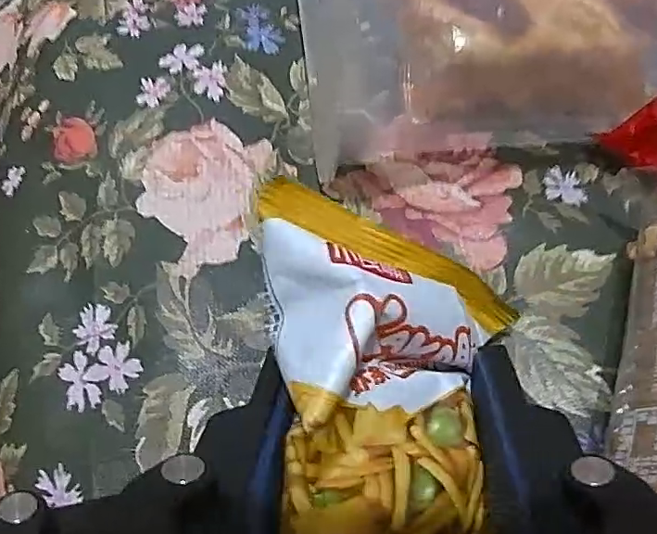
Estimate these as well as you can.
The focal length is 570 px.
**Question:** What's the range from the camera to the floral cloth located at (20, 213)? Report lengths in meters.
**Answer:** 0.158 m

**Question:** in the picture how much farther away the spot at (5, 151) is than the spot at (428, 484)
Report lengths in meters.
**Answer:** 0.086 m

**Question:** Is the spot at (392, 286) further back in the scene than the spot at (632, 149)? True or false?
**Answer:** false

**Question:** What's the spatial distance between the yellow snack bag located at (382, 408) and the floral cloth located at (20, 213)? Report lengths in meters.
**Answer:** 0.127 m

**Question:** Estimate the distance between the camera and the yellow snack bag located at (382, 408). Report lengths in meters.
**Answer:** 0.102 m

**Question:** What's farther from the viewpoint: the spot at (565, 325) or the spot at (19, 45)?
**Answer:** the spot at (19, 45)

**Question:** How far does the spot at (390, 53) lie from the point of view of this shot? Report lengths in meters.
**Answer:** 0.124 m

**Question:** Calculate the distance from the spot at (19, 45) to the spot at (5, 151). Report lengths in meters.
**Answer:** 0.072 m

